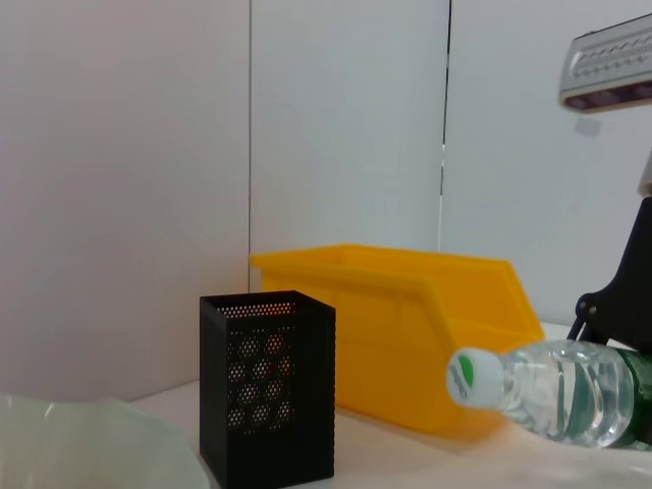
Operator: Given 20 cm, is the trash can @ (408, 346) nearer the camera than that? True or false?
Robot: false
Operator: Okay, the pen holder @ (267, 397) versus the spot at pixel (477, 303): which one's closer to the camera?
Robot: It looks like the pen holder @ (267, 397) is nearer.
Operator: I want to know how far the spot at pixel (237, 179) is from the camera. Measure in centimetres.
Robot: I'd say 58.6 cm.
